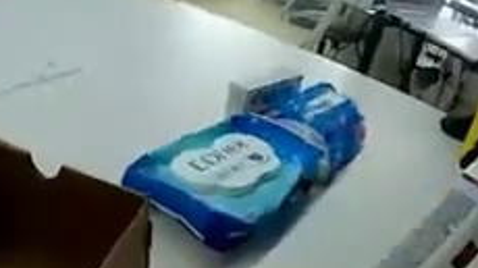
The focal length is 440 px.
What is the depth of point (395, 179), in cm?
51.9
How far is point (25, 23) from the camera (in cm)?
63.4
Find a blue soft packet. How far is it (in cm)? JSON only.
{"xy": [231, 179], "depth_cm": 36.1}
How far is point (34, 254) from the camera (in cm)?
27.0
